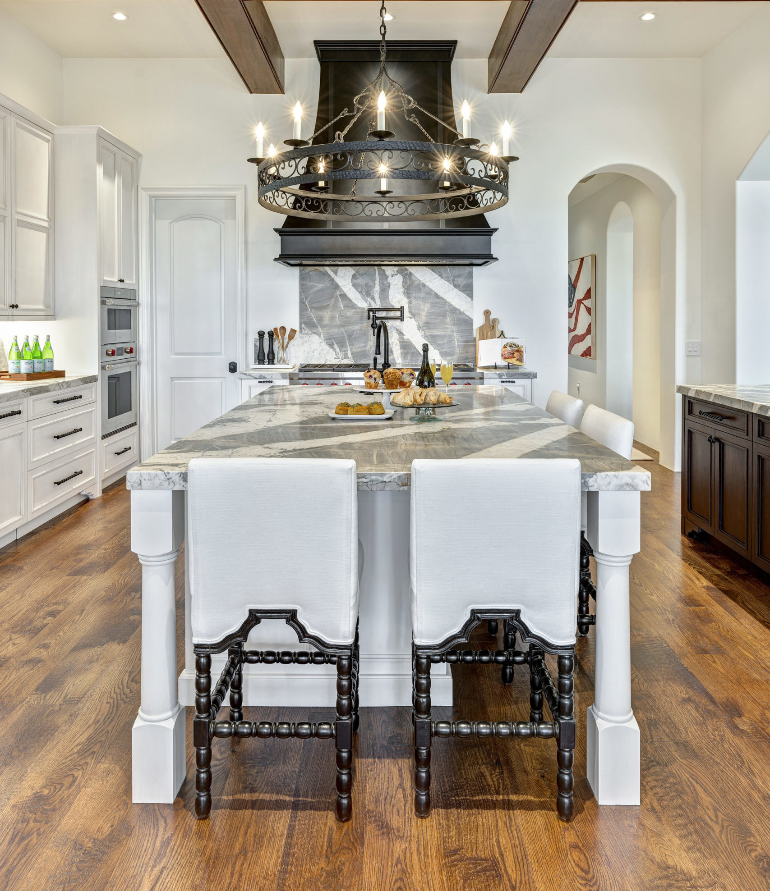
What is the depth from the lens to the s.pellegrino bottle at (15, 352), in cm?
475.4
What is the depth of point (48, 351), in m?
5.066
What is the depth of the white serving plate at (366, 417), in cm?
280.3
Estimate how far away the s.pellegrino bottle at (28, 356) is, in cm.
476.6
